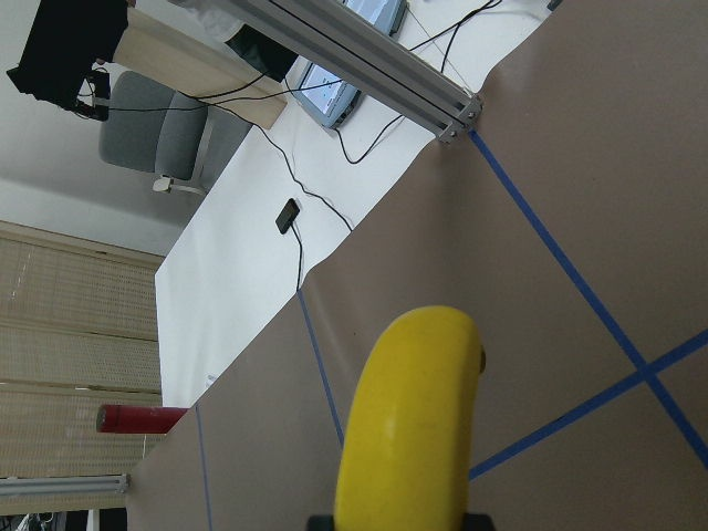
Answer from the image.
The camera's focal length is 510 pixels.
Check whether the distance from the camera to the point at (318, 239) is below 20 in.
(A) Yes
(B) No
(B)
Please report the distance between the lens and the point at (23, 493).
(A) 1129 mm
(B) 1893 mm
(A)
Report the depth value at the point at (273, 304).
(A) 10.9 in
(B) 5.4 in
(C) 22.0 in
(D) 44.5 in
(D)
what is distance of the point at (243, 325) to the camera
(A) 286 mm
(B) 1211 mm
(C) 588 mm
(B)
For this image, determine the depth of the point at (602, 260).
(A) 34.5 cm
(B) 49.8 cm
(B)
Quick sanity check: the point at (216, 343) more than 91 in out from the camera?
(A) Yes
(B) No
(B)
